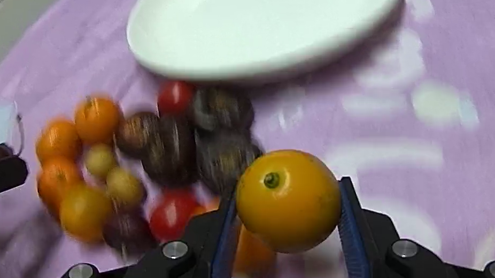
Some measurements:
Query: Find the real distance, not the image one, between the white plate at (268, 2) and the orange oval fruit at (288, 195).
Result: That's roughly 23.7cm.
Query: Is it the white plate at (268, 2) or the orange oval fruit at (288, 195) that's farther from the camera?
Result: The white plate is the more distant one.
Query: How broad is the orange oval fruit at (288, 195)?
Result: It's about 3.4cm across.
